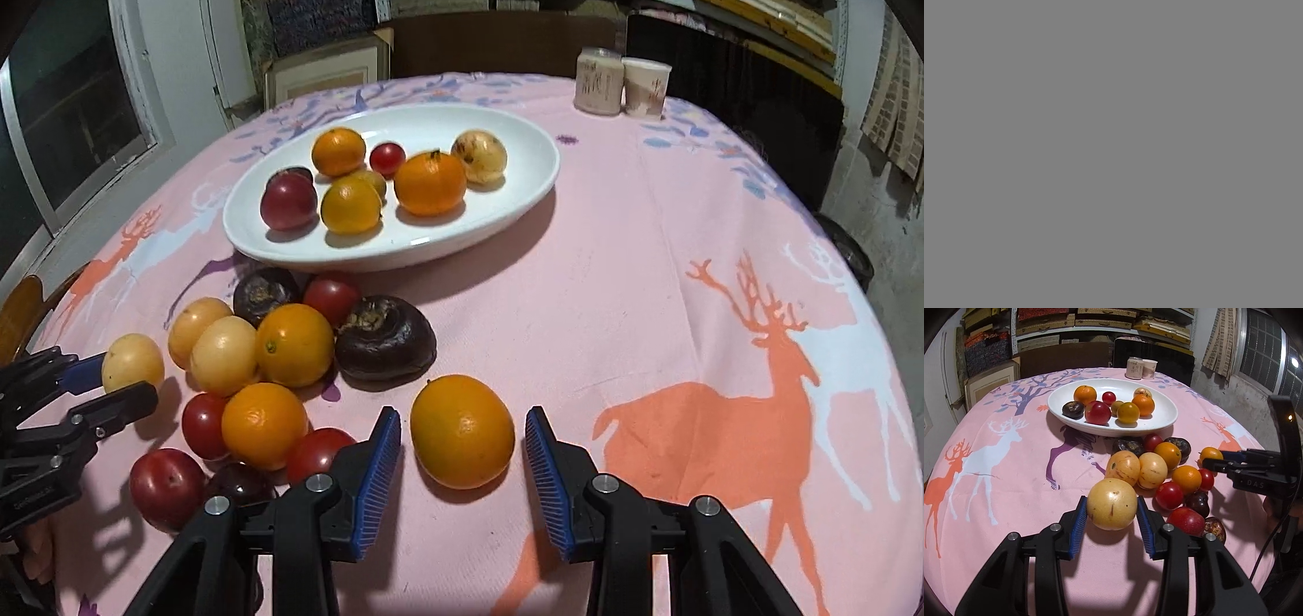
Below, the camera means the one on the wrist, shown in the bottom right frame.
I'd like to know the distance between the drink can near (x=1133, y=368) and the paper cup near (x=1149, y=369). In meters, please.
0.076 meters.
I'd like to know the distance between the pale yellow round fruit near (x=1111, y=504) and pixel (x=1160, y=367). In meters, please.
1.598 meters.
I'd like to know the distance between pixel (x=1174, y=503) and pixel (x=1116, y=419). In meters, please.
0.173 meters.
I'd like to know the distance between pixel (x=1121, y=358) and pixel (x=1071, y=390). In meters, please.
1.117 meters.
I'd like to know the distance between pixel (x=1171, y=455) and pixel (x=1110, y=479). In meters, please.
0.086 meters.
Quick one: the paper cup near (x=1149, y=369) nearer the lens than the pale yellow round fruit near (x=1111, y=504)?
Nope.
